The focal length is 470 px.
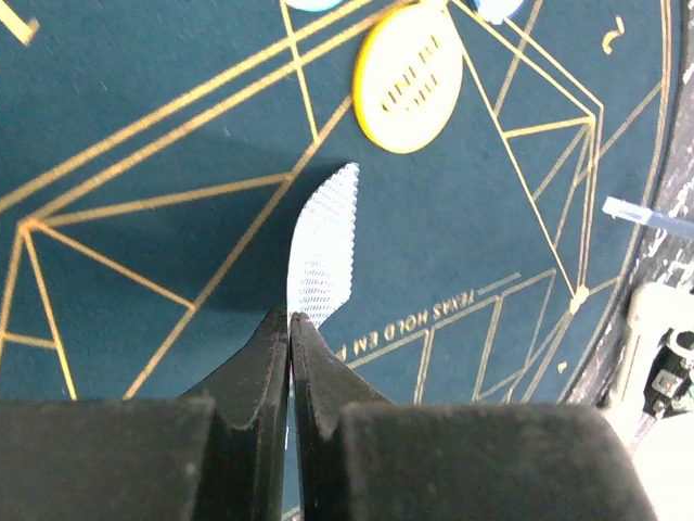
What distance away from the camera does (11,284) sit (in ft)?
0.388

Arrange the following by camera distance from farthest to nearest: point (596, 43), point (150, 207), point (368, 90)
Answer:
point (596, 43) → point (368, 90) → point (150, 207)

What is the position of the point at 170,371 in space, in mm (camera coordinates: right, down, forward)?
(-64, 40, 164)

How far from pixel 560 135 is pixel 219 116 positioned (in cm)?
20.2

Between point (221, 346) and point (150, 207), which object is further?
point (221, 346)

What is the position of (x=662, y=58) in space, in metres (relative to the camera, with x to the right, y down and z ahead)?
(0.192, -0.124, 0.309)

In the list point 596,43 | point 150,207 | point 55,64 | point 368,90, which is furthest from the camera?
point 596,43

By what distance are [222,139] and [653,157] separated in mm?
343

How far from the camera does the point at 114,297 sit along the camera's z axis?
13.9 cm

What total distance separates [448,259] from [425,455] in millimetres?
221

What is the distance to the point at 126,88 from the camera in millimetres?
118

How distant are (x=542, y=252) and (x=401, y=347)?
123 mm

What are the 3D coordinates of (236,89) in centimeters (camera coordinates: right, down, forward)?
(-3.3, -5.1, 13.8)

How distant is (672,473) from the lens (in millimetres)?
867

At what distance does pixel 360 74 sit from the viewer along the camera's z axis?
0.161m

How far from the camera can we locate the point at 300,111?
156mm

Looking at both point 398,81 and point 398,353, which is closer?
point 398,81

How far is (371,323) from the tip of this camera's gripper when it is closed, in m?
0.087

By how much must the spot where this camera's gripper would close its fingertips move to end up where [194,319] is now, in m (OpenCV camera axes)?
(-0.035, 0.002, 0.014)

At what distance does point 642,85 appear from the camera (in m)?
0.306

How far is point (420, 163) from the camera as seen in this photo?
0.669 feet

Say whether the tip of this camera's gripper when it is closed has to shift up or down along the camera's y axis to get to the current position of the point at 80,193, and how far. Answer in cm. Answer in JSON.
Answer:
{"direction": "up", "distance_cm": 3.7}

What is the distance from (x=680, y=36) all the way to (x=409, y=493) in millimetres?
377

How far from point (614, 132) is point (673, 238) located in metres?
0.247

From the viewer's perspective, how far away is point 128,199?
0.426 ft

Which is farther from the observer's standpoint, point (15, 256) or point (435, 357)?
point (435, 357)

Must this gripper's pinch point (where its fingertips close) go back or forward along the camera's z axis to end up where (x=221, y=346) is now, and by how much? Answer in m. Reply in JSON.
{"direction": "forward", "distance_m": 0.027}
